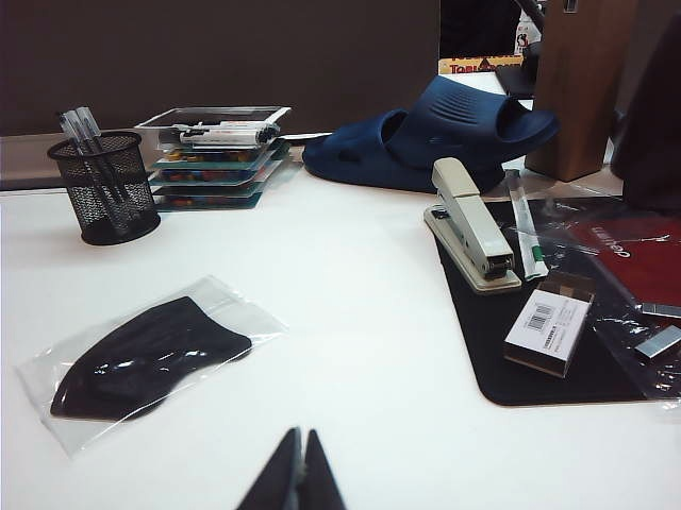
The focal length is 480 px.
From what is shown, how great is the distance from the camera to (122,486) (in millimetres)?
260

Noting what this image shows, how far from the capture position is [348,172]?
613 millimetres

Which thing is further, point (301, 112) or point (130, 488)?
point (301, 112)

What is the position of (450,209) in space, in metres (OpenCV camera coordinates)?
(0.096, -0.040, 0.445)

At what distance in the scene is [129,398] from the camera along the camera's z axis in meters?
0.31

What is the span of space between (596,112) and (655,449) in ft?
1.36

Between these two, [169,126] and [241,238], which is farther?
[169,126]

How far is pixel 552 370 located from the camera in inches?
11.91

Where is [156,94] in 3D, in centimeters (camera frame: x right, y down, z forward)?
(-28.5, -24.0, 73.2)

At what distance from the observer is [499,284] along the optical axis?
381mm

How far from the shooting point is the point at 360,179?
0.61 metres

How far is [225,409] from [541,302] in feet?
0.74

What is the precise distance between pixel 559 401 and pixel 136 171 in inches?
17.58

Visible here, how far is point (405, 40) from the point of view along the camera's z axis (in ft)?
2.24

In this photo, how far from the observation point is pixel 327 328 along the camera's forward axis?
36.5 centimetres

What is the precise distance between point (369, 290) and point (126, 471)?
0.709ft

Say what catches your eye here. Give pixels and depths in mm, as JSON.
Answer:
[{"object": "black mat", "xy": [511, 387], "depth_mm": 299}, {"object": "mask", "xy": [144, 356], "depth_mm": 349}]

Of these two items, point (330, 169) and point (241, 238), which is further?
point (330, 169)
